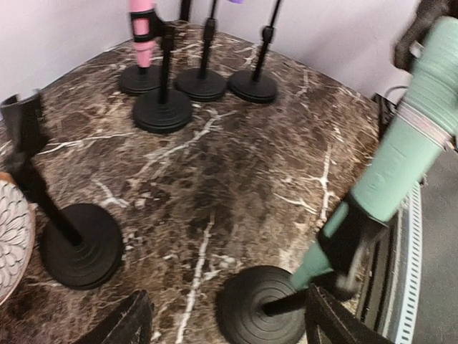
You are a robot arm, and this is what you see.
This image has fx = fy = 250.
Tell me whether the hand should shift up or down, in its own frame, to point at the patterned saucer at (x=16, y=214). down
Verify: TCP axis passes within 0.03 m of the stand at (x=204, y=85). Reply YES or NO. NO
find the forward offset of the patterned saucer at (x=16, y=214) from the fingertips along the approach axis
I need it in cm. 14.0 cm
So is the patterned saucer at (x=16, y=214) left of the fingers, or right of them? left
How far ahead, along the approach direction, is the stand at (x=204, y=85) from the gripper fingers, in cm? 43.3 cm
